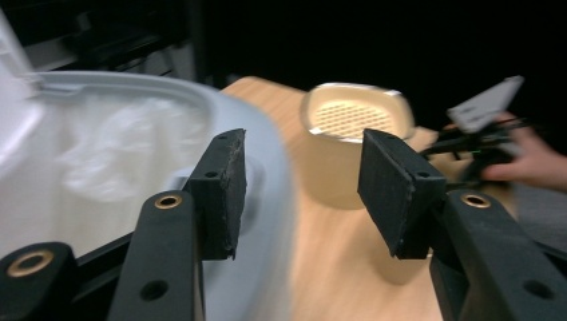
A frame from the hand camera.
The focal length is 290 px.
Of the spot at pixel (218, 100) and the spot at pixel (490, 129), the spot at pixel (490, 129) is lower.
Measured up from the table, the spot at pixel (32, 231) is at 7 inches.
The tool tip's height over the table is 10 inches.
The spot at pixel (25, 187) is 8 inches above the table.
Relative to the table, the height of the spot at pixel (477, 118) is 5 inches.
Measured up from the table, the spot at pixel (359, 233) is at 0 inches.
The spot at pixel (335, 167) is 3 inches above the table.
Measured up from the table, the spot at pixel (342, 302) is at 0 inches.
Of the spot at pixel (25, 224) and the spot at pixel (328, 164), the spot at pixel (328, 164) is lower.
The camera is 13 inches above the table.
